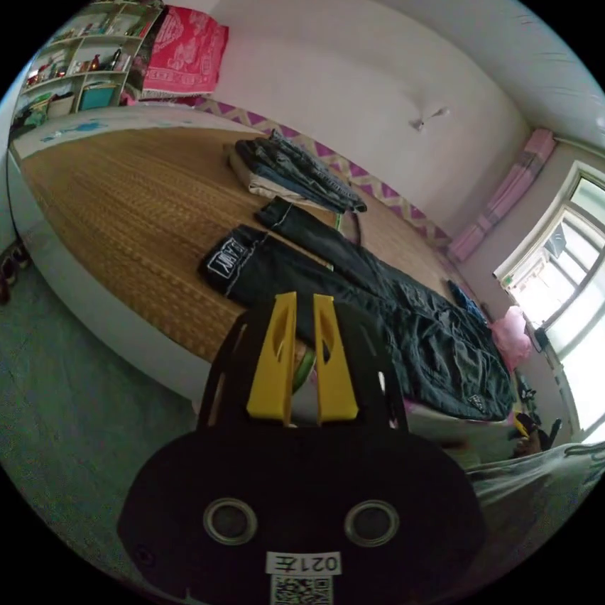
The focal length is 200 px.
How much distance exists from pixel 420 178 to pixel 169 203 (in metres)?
2.298

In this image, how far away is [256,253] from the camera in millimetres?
289

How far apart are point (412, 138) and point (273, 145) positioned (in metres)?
1.921

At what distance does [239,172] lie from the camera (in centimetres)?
46.4

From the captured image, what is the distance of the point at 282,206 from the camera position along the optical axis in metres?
0.454

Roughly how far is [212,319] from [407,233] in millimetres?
1517

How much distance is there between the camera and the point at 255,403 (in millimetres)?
65

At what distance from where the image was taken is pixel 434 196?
1.707 m

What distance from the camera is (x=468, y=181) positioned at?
1.471 meters

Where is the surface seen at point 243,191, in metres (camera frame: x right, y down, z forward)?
(-0.154, -0.280, 0.450)

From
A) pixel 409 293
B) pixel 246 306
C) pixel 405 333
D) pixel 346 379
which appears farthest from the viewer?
pixel 409 293

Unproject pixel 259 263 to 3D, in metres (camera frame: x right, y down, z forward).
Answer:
(-0.062, -0.056, 0.280)

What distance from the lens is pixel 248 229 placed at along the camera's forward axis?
314 millimetres

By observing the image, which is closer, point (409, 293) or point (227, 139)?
point (409, 293)

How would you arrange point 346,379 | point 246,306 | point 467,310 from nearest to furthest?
point 346,379, point 246,306, point 467,310

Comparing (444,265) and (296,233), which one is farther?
(444,265)

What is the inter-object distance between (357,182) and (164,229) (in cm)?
209.8

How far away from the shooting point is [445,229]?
189.2 centimetres

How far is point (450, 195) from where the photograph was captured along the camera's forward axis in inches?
64.71

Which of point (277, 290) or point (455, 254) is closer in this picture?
point (277, 290)

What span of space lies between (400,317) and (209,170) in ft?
2.068

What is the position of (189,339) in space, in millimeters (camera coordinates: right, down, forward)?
(-121, 40, 196)

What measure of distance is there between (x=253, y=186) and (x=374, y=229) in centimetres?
59.6
